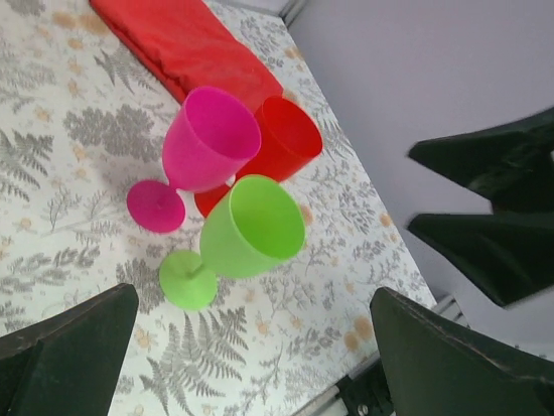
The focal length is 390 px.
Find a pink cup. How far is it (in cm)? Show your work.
Location: (222, 141)
Opposite edges: (185, 189), (236, 99)
Size in pixels = √((236 - 185)² + (189 - 99)²) = 103 px
Actual size ≈ 10.4 cm
Depth = focal length × actual size / size in pixels = 390 × 10.4 / 103 = 39.4 cm
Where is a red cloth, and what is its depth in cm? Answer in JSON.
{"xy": [177, 37], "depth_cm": 59.2}
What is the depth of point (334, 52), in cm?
87.1
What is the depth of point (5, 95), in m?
0.43
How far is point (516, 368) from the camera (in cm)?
7.6
